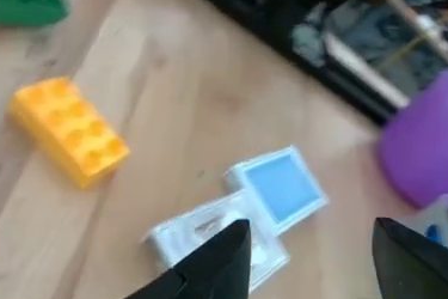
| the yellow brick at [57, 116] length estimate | 6.4 centimeters |
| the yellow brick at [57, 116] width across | 3.6 centimeters |
